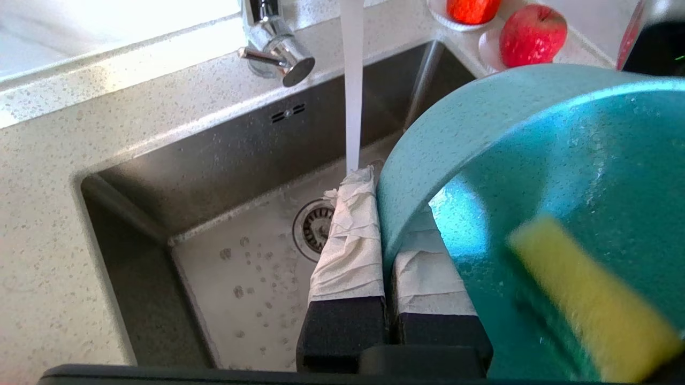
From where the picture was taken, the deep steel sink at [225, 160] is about 47.8 cm away.
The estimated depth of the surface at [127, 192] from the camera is 42.5 cm.
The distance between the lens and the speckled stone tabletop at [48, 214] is 34.3 cm.
